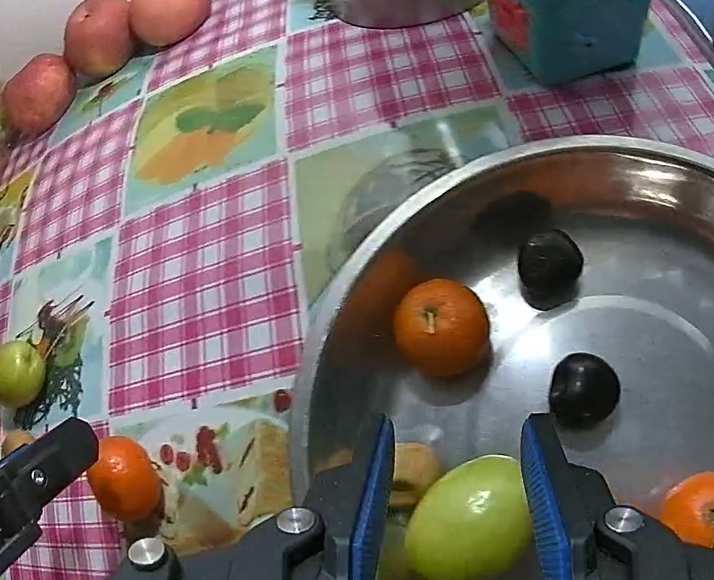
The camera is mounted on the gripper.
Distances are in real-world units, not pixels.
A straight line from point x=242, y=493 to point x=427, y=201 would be 147 millimetres long.
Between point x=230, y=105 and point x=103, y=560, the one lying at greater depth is point x=230, y=105.
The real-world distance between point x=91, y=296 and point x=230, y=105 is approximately 149 millimetres.
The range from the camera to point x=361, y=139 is 257 millimetres.
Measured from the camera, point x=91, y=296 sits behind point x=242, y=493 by 77 millimetres.
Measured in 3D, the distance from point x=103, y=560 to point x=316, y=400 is 163 millimetres.
